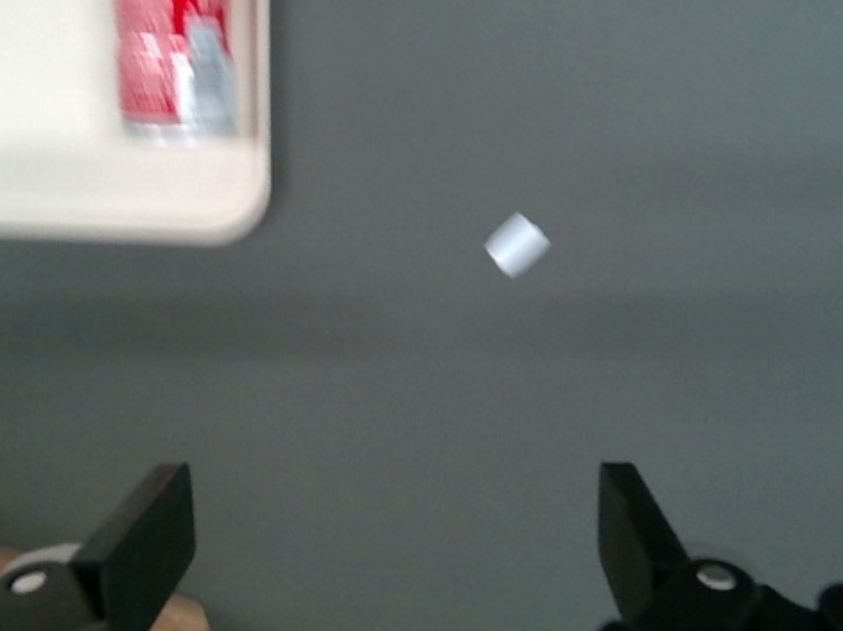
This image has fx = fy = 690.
**Quick check: width of the small white scrap, in inches?**
1.2 in

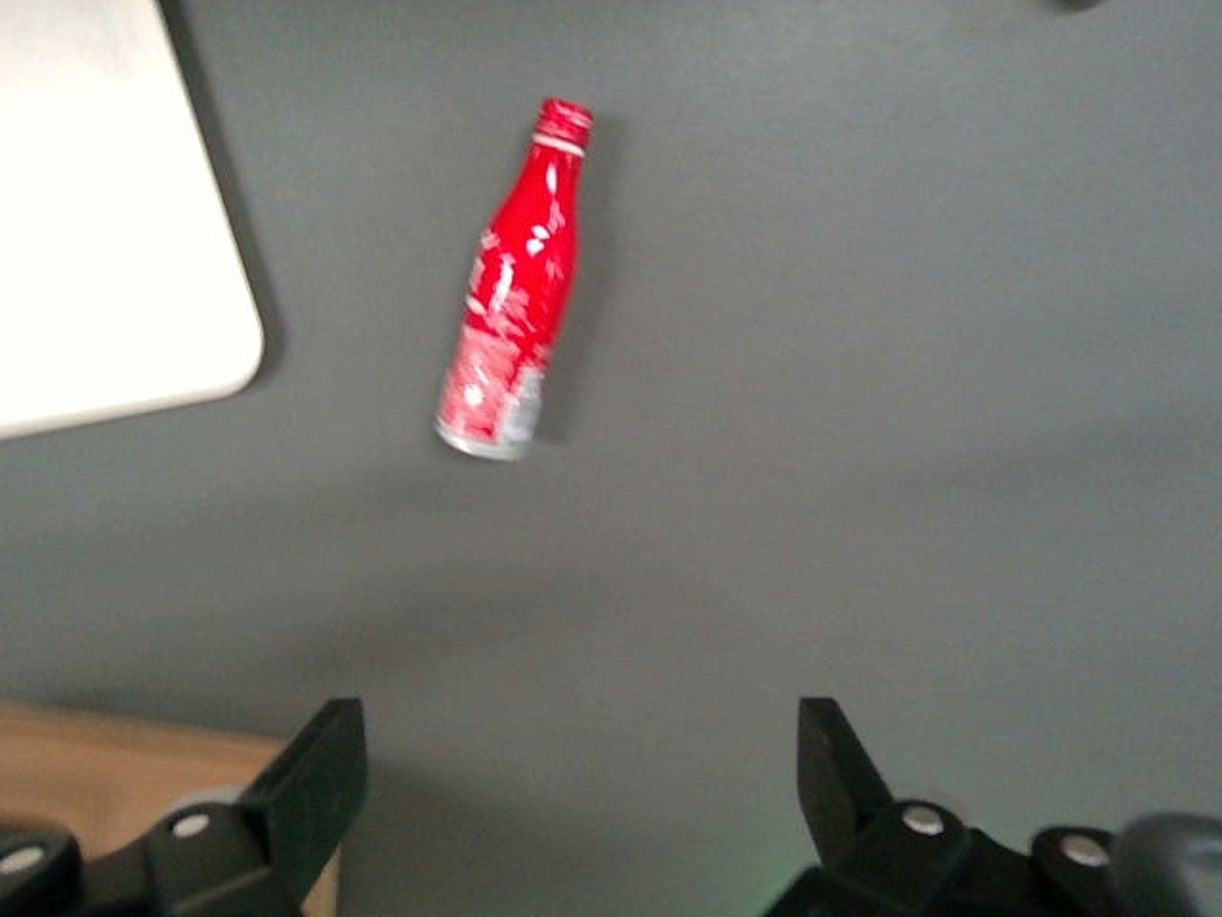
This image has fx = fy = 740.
**Quick check: width of the bottle, in inches?**
1.9 in

